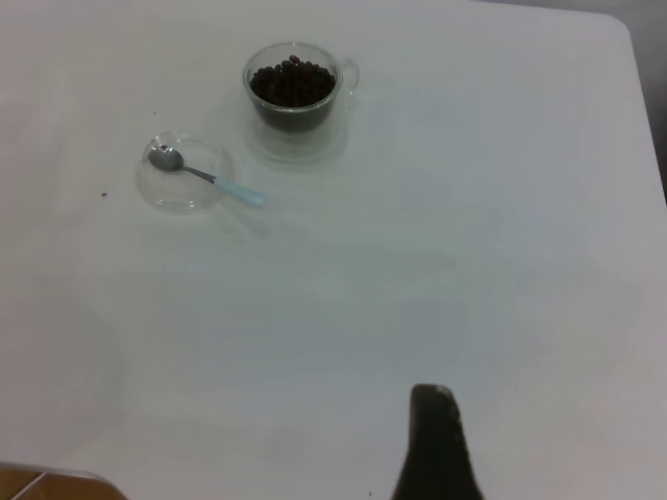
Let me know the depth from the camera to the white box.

No white box in view

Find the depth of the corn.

No corn in this image

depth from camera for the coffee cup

Roughly 56.3 cm

